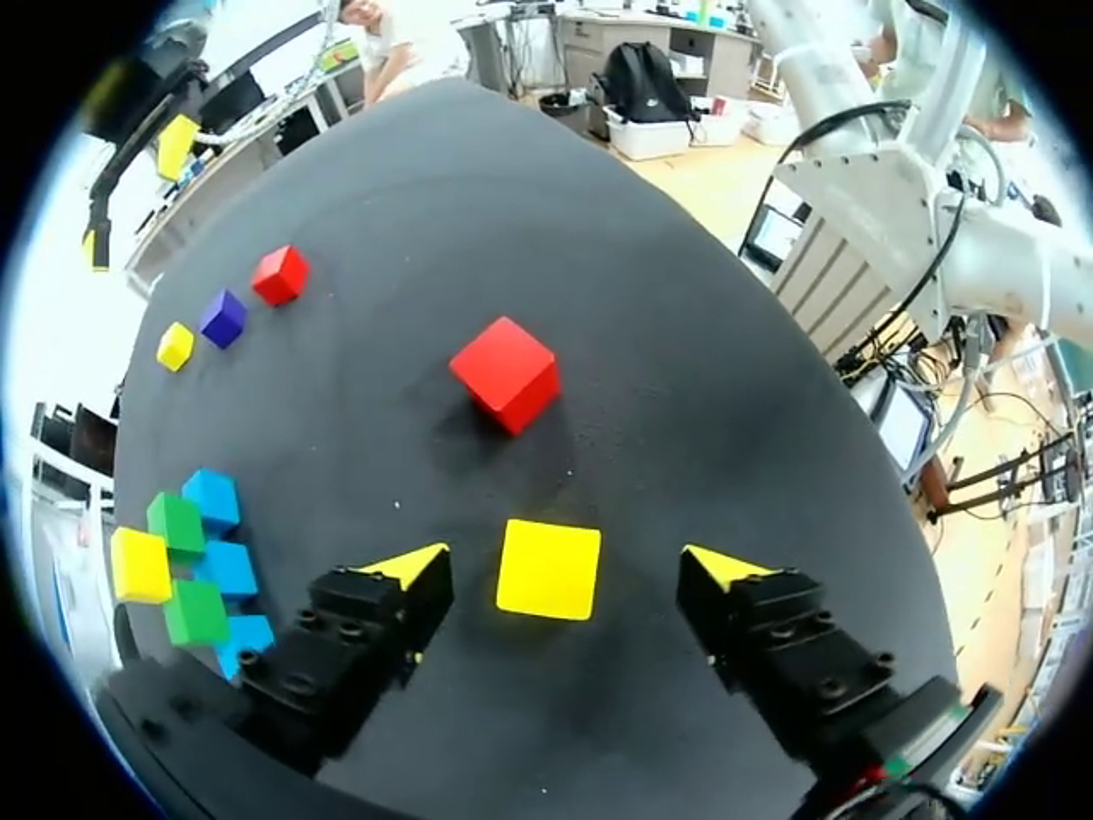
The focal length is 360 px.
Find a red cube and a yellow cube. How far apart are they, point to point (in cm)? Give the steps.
Red cube: at (506, 368), depth ≈ 12.9 cm
Yellow cube: at (549, 559), depth ≈ 10.6 cm
Difference across the image ≈ 6.4 cm
Depth difference = 12.9 - 10.6 = 2.3 cm
Total distance = √(difference across the image² + depth difference²) = √(6.4² + 2.3²) = 6.8 cm
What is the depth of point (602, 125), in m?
1.373
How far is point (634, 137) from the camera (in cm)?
125.2
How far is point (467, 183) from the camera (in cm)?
22.5
